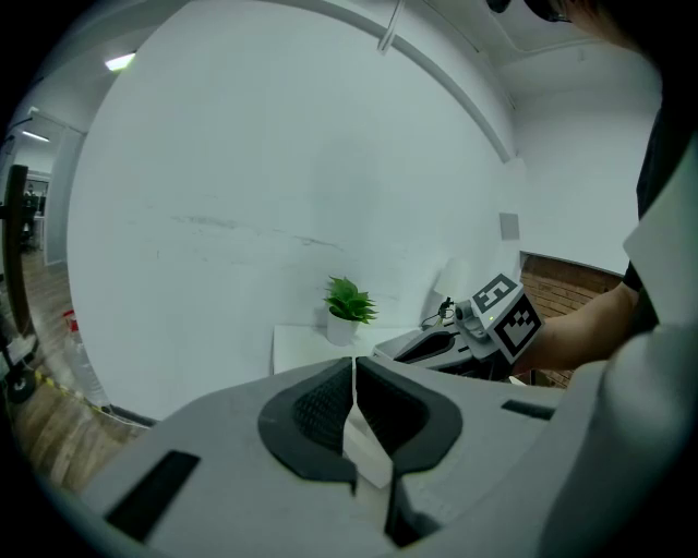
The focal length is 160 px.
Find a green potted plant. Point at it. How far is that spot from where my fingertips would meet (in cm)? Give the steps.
Where the fingertips would meet: pixel (361, 354), depth ≈ 11.0 cm
Green potted plant: pixel (352, 306), depth ≈ 47.3 cm
Ahead = object depth - fingertip depth = 47.3 - 11.0 = 36.3 cm
Right of the fingertips ≈ 0.0 cm
Down from the fingertips ≈ 3.0 cm
Straight-line distance = √(ahead² + right² + down²) = √(36.3² + 0.0² + 3.0²) = 36.4 cm
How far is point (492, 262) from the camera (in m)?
1.053
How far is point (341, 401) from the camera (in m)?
0.082
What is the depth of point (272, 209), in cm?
43.3
